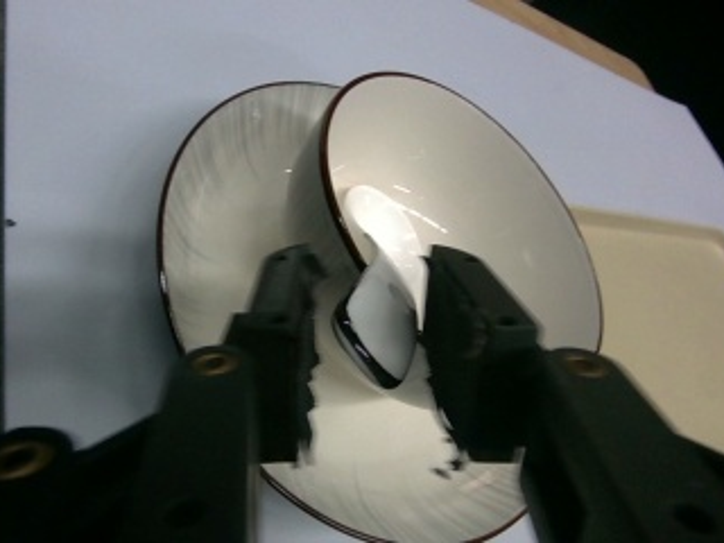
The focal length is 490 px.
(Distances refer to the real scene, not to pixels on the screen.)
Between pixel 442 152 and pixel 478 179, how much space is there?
1.8 centimetres

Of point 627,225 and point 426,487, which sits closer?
point 426,487

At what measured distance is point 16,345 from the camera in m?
0.131

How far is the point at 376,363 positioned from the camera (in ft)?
0.332

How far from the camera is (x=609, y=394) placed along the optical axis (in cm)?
6.6

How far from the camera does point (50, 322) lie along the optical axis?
0.139 meters

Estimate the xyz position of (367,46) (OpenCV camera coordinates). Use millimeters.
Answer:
(3, -139, 304)

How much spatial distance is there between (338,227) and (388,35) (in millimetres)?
268

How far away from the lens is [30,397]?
0.128 metres

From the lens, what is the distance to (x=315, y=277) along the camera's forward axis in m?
0.105

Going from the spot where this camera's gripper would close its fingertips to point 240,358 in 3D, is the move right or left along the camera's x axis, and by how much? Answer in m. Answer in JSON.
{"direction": "left", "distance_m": 0.018}

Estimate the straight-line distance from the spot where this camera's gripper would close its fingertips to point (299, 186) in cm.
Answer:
4.2

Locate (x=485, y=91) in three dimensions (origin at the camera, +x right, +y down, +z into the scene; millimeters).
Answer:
(91, -134, 374)

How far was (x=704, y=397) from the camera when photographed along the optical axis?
1.178 feet

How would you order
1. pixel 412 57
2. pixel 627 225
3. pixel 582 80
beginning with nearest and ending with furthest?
pixel 412 57, pixel 627 225, pixel 582 80

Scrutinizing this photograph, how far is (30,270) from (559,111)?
1.405ft

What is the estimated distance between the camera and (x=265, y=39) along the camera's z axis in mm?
250

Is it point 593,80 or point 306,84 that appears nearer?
point 306,84

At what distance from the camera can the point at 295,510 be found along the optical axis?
0.155 metres

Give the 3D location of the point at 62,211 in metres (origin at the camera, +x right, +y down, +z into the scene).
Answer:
(-0.099, -0.020, 0.154)

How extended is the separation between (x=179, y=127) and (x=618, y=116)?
493 mm

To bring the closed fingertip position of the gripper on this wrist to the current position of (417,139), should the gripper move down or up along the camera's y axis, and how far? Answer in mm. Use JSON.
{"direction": "up", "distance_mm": 56}

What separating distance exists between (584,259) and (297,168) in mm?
113

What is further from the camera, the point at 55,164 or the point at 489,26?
the point at 489,26

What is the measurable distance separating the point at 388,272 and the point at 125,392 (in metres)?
0.094

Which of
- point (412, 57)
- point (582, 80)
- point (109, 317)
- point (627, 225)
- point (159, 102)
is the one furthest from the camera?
point (582, 80)

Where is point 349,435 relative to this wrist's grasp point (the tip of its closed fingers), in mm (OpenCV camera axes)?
(-5, 47, 49)
